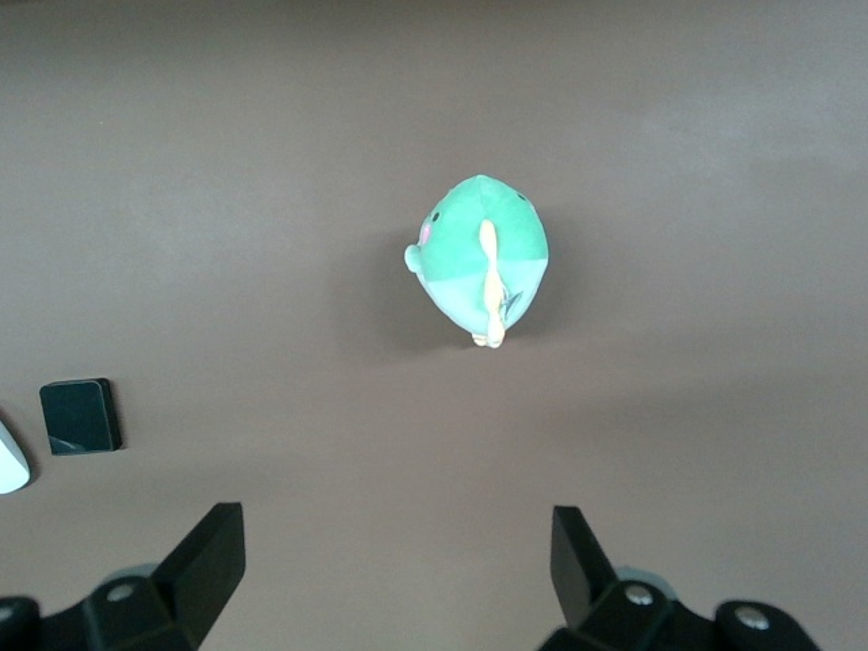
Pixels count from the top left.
> Would the phone make it through a 4 centimeters-wide passage?
No
> How far does the camera sit from the phone in cm?
Approximately 58.6 centimeters.
> Taking depth into account, what's the distance between the mouse at pixel (10, 461) and the phone at pixel (79, 415) in cm?
I'd say 9.7 centimeters.
